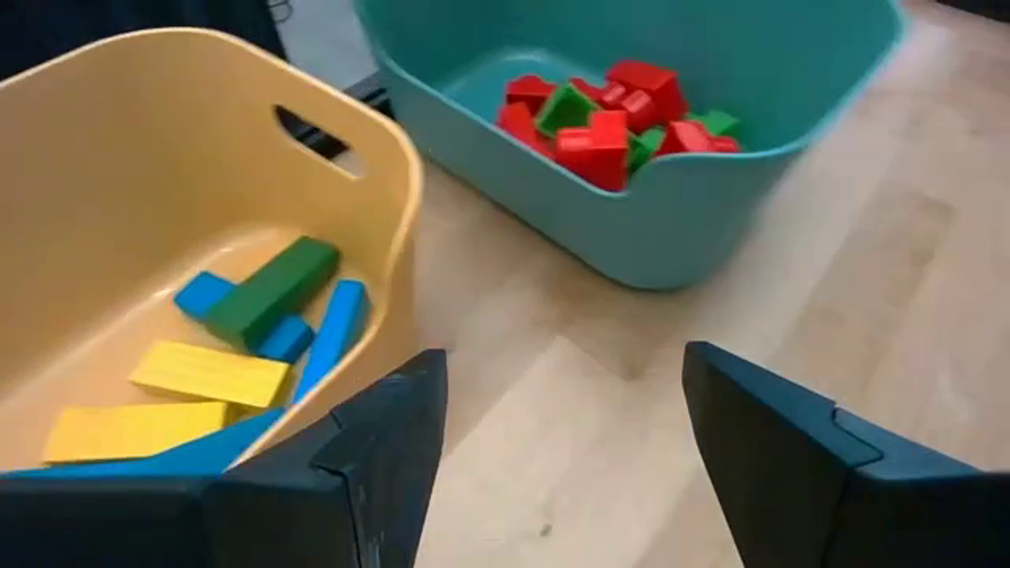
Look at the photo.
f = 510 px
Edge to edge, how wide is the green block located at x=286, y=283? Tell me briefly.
Probably around 2.9 centimeters.
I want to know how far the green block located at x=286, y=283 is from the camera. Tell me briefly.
About 26.7 centimeters.
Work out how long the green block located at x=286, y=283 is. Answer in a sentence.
It measures roughly 7.2 centimeters.
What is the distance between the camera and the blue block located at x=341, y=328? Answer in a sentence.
The depth is 25.3 centimeters.
